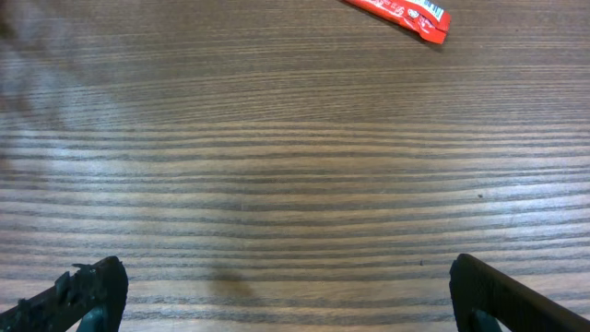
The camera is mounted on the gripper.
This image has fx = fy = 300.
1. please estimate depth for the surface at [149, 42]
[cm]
19.1 cm.
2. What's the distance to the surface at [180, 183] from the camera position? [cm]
17.0 cm, roughly.
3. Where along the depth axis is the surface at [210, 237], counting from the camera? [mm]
Depth: 164 mm.
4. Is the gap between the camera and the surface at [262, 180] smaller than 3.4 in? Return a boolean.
false
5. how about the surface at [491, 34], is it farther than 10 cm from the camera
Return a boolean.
true
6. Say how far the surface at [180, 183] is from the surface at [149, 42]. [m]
Roughly 0.096 m in a straight line.
